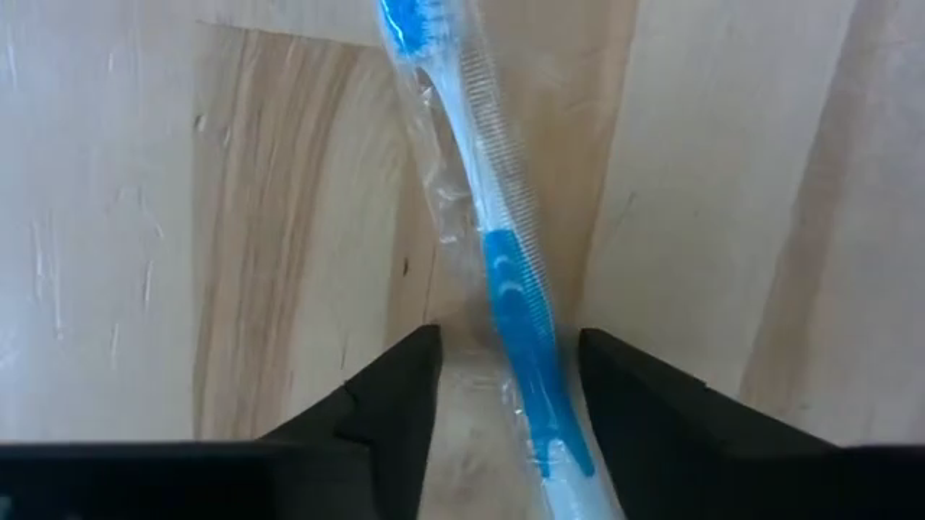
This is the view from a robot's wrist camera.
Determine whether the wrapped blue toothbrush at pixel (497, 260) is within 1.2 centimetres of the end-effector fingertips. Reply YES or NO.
NO

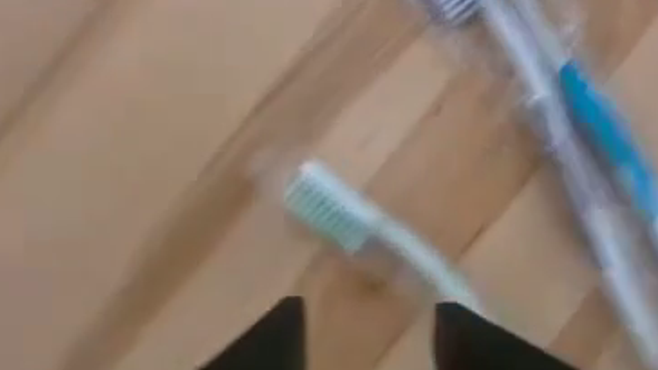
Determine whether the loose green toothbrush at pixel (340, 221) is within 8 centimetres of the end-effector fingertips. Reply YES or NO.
NO

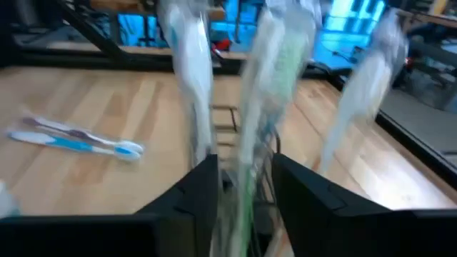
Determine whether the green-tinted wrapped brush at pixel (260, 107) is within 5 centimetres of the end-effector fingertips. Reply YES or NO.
YES

